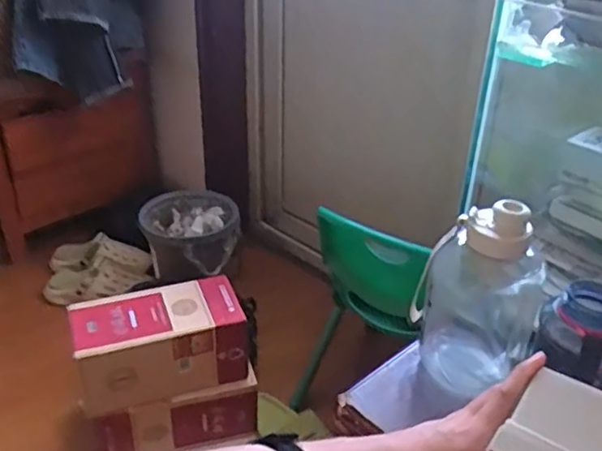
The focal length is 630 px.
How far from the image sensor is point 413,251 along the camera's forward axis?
3.326ft

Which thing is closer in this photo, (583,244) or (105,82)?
(583,244)

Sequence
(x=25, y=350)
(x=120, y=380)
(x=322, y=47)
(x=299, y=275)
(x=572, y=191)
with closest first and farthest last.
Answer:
(x=572, y=191)
(x=120, y=380)
(x=25, y=350)
(x=322, y=47)
(x=299, y=275)

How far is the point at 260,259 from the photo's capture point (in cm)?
194.6

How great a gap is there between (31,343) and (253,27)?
0.961 m

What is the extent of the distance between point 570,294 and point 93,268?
1226 millimetres

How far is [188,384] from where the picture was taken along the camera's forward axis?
108.3cm

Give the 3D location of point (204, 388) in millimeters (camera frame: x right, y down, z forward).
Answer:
(-169, 283, 1103)

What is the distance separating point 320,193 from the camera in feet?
6.196

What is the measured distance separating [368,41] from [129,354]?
1.036 meters

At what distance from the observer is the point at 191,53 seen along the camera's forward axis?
5.636ft

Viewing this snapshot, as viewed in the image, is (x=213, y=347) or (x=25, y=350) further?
(x=25, y=350)

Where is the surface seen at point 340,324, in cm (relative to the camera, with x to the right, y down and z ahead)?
(8.3, 21.0, 134.0)

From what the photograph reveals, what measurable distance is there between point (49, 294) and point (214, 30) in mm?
797

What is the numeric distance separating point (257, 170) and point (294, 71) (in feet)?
1.099

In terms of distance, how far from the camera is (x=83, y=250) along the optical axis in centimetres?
174.3

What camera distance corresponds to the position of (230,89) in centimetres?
179.9

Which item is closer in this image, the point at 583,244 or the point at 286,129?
the point at 583,244

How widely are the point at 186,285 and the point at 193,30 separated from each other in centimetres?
82.8

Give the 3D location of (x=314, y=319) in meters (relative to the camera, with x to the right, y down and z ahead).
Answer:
(0.037, 0.259, 1.754)

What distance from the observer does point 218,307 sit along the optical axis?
1095 millimetres

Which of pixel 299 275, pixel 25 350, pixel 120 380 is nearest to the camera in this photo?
pixel 120 380

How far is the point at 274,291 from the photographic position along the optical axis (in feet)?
6.063
